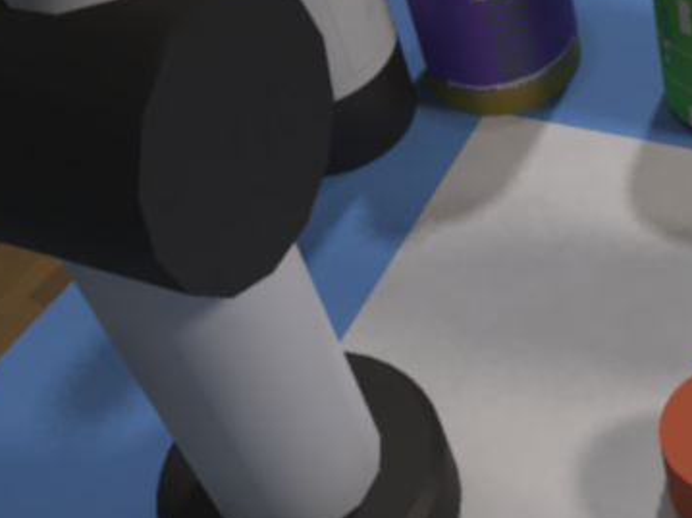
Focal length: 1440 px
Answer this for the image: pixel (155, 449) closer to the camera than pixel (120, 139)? no
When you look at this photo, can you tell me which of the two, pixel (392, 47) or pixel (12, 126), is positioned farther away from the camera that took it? pixel (392, 47)
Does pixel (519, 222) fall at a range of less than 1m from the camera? yes
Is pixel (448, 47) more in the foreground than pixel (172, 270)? no
